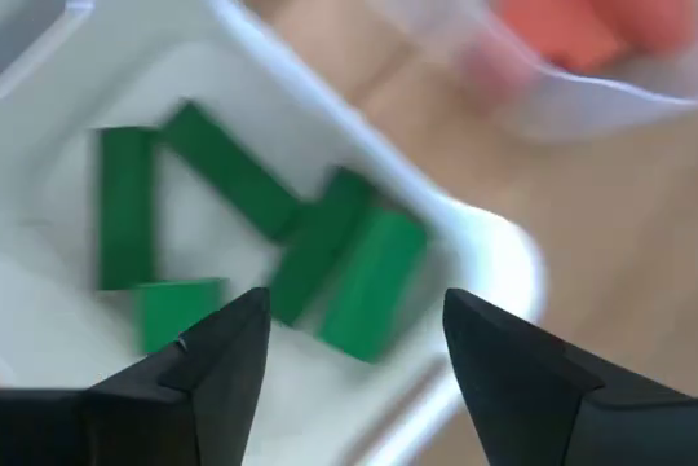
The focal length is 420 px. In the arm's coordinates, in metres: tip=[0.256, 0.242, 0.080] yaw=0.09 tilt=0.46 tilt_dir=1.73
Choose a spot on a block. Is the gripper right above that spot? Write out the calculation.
Block: pixel (126, 143)
Where the gripper would land: (356, 299)
Error right in the picture ≈ -0.106 m
Error up in the picture ≈ 0.072 m
Picture right, in the arm's axes = (cos(yaw), sin(yaw)) = (cos(0.09), sin(0.09)) = (0.996, 0.090)
Picture up, in the arm's axes = (-sin(yaw), cos(yaw)) = (-0.090, 0.996)
Move = error right × picture right + error up × picture up = -0.106 × (0.996, 0.090) + 0.072 × (-0.090, 0.996) = (-0.112, 0.062) m
New position = tip + move = (0.256, 0.242) + (-0.112, 0.062) = (0.144, 0.304) m
Distance to move = √((-0.112)² + 0.062²) = 0.128 m
Lined up (within 0.02 m)? 0.128 ≥ 0.02, so no
